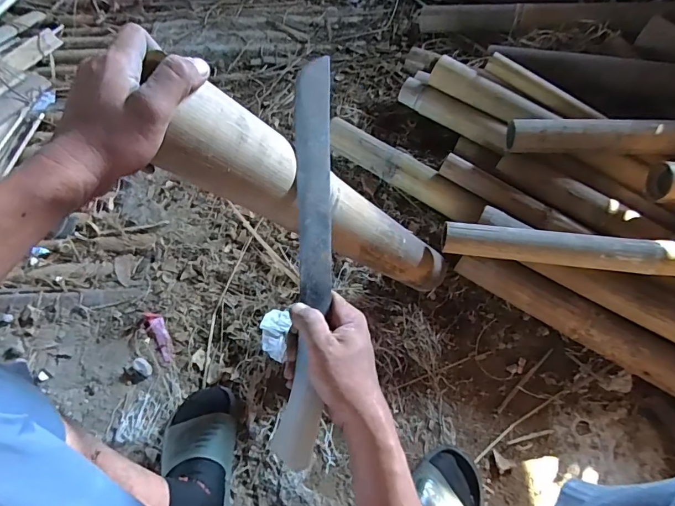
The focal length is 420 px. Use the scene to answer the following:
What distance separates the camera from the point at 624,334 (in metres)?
0.71

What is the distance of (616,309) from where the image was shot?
28.18 inches

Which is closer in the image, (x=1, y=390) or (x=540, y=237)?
(x=1, y=390)

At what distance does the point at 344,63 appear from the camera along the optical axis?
1.20 metres

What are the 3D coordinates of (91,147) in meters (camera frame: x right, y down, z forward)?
(-0.168, -0.072, 0.285)

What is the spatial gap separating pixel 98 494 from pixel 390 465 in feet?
0.82

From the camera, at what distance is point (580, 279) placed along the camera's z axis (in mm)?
734

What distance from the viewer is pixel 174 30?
125.8cm

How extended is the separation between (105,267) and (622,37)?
1334mm

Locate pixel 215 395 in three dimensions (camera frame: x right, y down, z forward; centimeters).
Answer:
(-21.6, 25.3, 74.2)

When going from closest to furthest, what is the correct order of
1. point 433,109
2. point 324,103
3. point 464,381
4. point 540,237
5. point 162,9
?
point 324,103 → point 540,237 → point 464,381 → point 433,109 → point 162,9

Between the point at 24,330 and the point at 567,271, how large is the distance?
3.401 feet

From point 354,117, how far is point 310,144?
69.3 cm

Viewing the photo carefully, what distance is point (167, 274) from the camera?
0.88 meters

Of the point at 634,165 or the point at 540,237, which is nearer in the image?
the point at 540,237

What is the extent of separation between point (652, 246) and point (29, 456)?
33.19 inches

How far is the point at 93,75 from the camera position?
0.970ft

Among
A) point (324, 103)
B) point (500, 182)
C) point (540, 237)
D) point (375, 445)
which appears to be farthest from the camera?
point (500, 182)

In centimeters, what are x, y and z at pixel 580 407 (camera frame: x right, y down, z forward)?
(41.7, 26.6, 71.9)

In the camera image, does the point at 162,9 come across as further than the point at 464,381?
Yes

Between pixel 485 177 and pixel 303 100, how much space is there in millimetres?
515

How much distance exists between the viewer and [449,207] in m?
0.87

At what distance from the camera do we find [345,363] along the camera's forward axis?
365 mm
